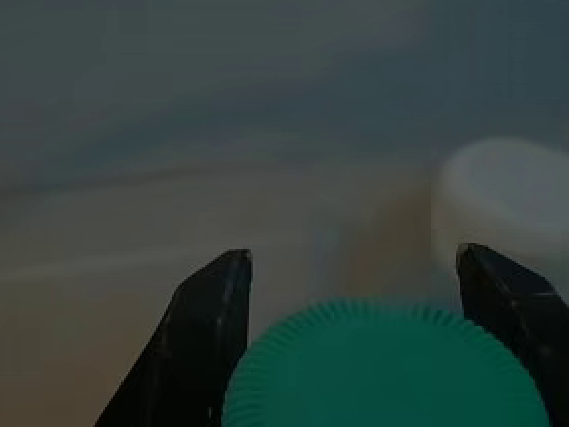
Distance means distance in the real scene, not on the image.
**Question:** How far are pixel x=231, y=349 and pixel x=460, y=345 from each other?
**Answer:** Approximately 1 in.

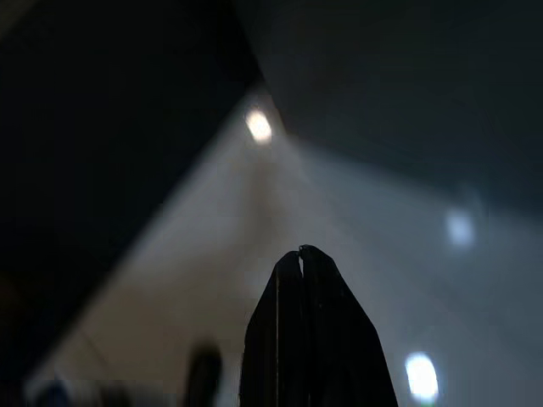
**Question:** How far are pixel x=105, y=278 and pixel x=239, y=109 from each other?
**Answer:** Approximately 21 in.

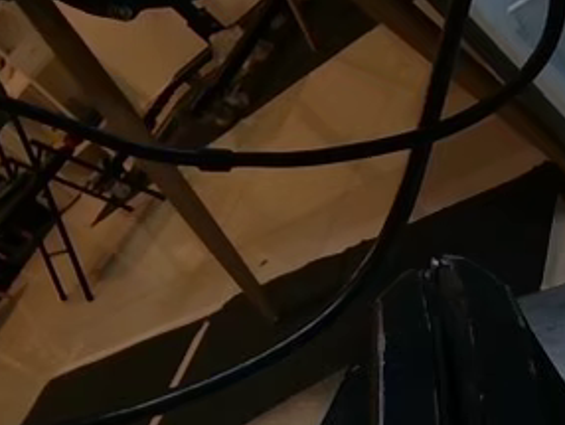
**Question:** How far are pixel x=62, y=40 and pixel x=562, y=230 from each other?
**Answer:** Approximately 29 in.

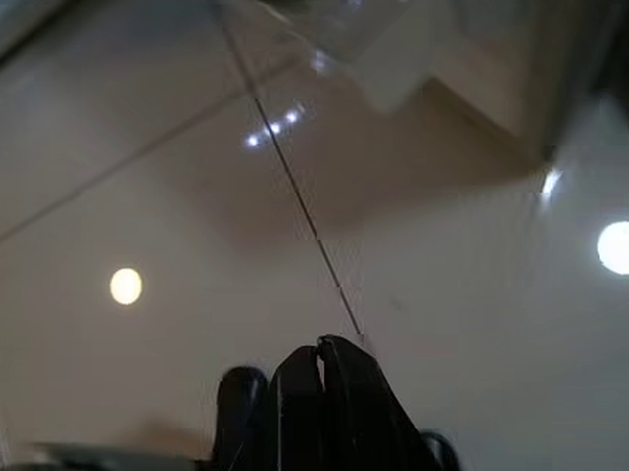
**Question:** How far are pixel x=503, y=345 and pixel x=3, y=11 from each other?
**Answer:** Approximately 31 in.

